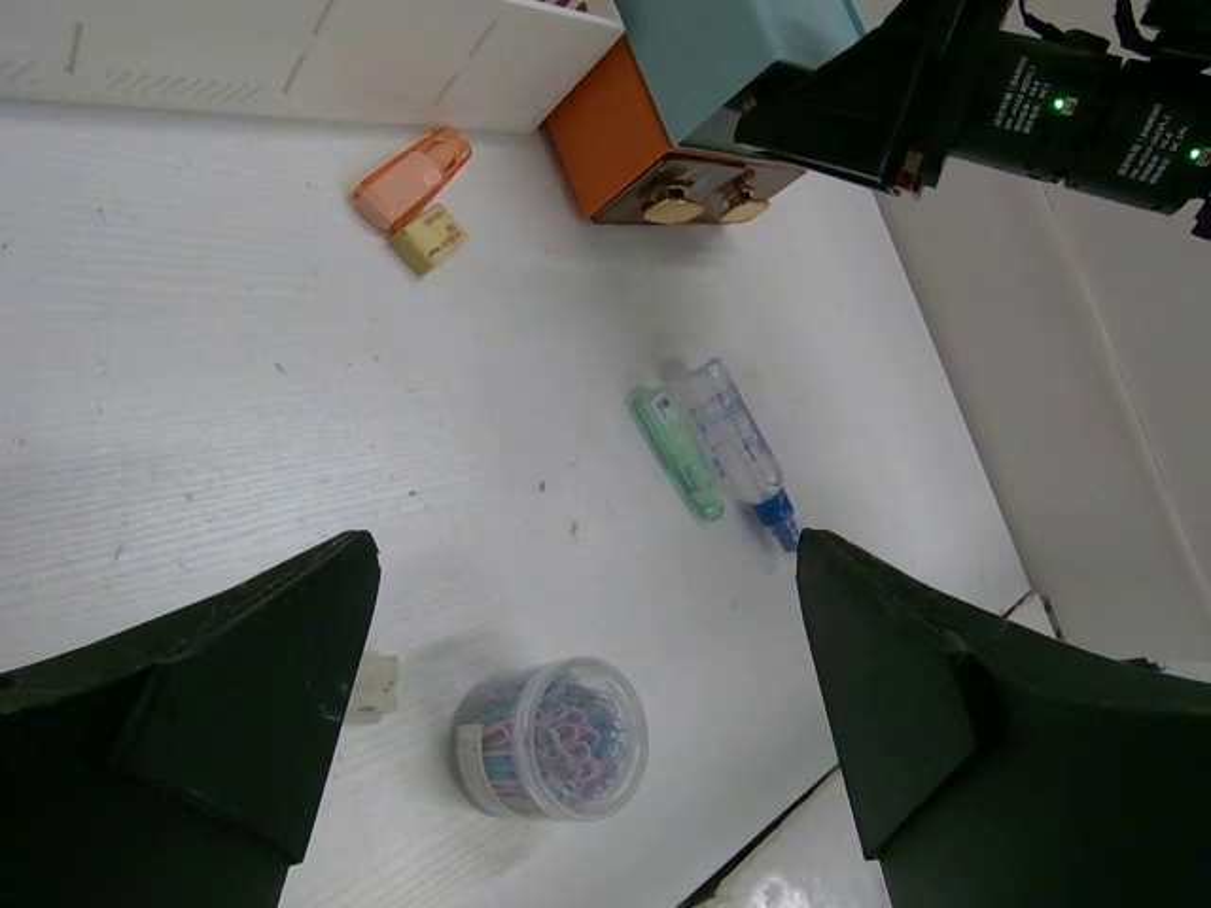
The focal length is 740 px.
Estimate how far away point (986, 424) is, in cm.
76.2
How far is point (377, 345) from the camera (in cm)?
33.0
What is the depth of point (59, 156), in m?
0.266
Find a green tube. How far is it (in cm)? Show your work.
Location: (678, 451)
Edge pixels: (641, 386), (711, 520)
Size in the image = sqrt((711 - 641)**2 + (520 - 386)**2) = 151 px
Physical size ~ 8.9 cm
Depth = focal length * physical size / size in the image = 740 * 8.9 / 151 = 43.6 cm
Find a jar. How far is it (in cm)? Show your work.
Location: (551, 736)
Edge pixels: (451, 739), (648, 739)
Size in the image = 648 - 451 = 197 px
Physical size ~ 7.8 cm
Depth = focal length * physical size / size in the image = 740 * 7.8 / 197 = 29.3 cm
